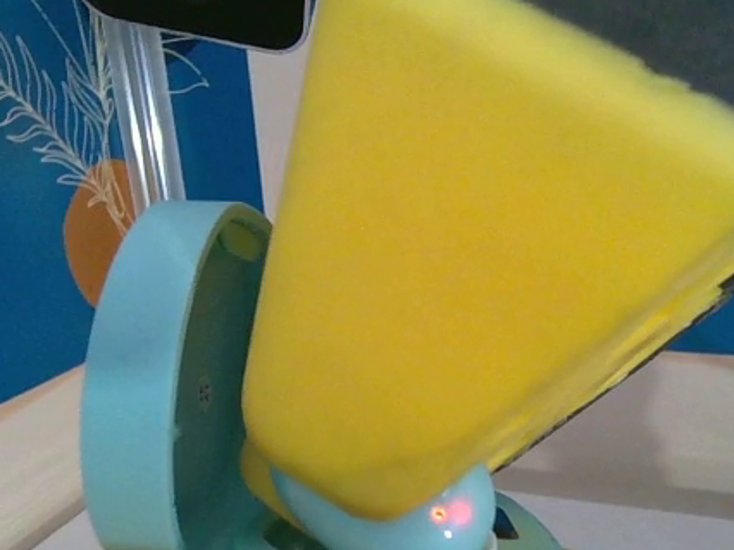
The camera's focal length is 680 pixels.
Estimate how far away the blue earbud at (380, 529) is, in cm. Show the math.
Physical size ~ 1.7 cm
Opposite edges: (305, 532), (491, 527)
Size in the image = sqrt((491 - 305)**2 + (532 - 527)**2) = 186 px
Depth = focal length * physical size / size in the image = 680 * 1.7 / 186 = 6.2 cm
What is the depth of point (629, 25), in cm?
4.2
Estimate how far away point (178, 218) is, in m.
0.064
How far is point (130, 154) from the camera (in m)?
0.721
